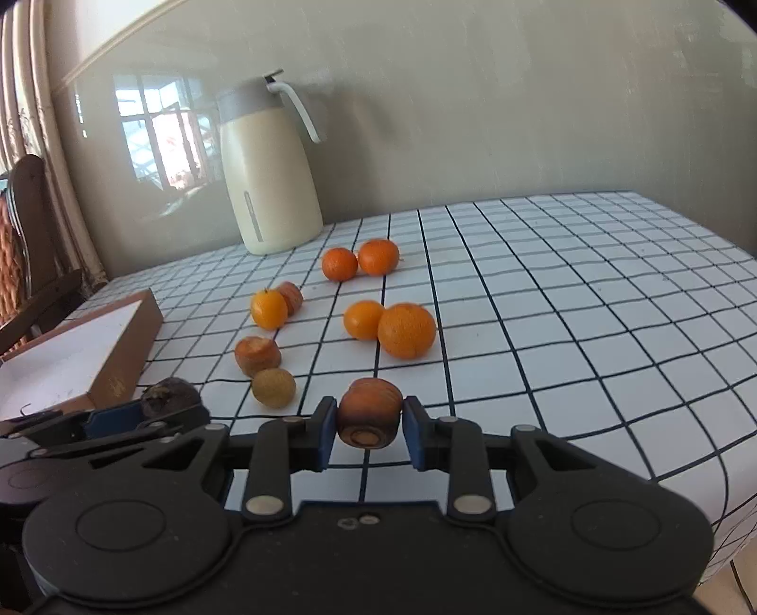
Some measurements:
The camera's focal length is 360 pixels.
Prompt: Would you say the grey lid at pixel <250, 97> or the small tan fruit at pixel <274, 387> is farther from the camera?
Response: the grey lid

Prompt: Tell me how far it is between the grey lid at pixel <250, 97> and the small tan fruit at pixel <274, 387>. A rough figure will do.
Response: 17 inches or so.

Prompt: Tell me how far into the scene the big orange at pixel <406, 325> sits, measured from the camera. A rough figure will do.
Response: It's about 9 inches away.

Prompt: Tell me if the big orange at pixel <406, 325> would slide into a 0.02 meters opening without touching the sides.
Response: no

